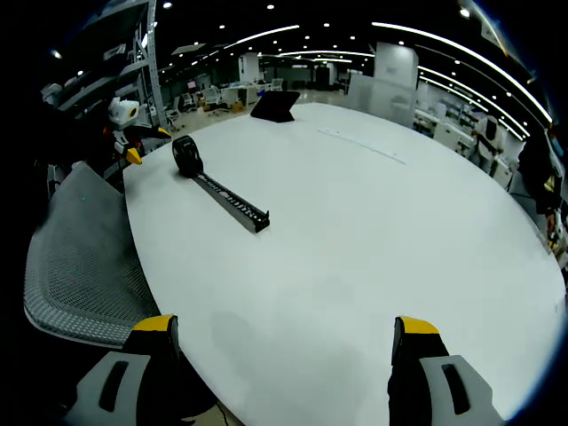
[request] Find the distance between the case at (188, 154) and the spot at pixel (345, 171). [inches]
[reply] 13.0 inches
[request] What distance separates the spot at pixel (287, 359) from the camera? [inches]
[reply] 5.4 inches
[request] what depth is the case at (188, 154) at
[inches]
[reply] 13.6 inches
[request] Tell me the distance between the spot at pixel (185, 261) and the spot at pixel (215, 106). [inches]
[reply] 196.8 inches
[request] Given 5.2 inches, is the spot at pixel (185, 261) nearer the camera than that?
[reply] No
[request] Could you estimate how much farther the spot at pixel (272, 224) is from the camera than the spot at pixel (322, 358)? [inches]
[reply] 4.6 inches
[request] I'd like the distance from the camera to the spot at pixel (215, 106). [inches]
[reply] 150.2 inches
